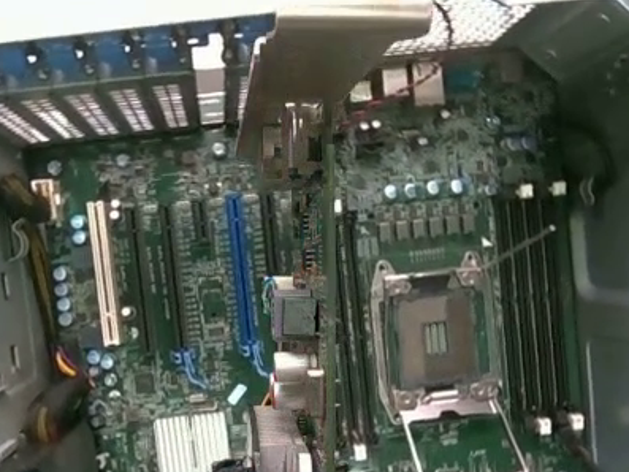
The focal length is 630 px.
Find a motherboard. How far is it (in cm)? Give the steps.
Pixel: (192, 289)
Opposite edges: (84, 356), (572, 296)
Span in the image = sqrt((572 - 84)**2 + (356 - 296)**2) = 492 px
Physical span ~ 30.6 cm
Distance from the camera = focal length * physical span / span in the image = 630 * 30.6 / 492 = 39.2 cm
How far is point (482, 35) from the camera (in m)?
0.329
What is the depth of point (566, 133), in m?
0.380
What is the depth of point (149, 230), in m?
0.382
